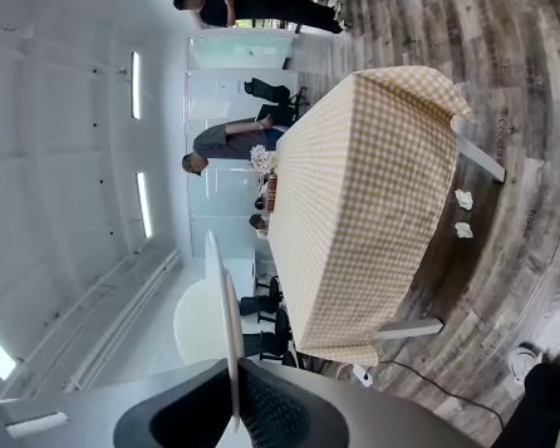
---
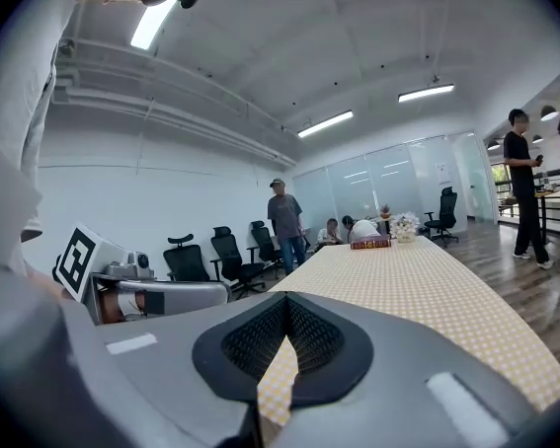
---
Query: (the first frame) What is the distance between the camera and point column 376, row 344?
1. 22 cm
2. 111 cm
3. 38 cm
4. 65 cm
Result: 2.
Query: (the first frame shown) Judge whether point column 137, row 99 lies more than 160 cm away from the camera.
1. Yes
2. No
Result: 1.
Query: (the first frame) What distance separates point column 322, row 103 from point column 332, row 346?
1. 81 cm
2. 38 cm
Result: 1.
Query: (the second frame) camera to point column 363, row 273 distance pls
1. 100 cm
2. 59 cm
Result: 2.
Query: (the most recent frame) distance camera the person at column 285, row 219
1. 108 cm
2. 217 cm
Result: 2.
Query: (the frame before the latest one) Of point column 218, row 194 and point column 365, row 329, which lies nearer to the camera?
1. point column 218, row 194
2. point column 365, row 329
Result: 2.
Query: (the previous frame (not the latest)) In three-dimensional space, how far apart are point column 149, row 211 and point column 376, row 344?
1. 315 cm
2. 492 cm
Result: 2.
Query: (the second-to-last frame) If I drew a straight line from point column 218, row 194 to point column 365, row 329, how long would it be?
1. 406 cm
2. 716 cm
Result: 1.
